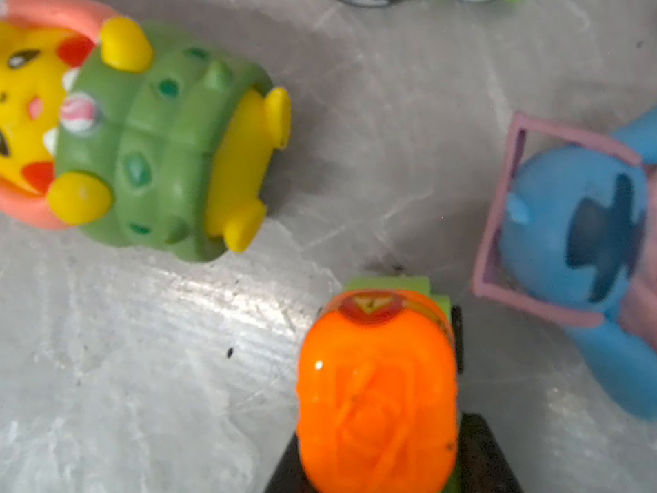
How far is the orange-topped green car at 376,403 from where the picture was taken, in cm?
I'd estimate 7.2 cm.

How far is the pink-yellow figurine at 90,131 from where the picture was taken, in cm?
I'd estimate 7.6 cm.

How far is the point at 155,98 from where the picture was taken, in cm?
I'd estimate 7.7 cm.

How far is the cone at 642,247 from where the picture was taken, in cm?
I'd estimate 6.7 cm.

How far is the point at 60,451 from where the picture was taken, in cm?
I'd estimate 13.7 cm.

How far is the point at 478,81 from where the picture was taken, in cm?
I'd estimate 9.7 cm.

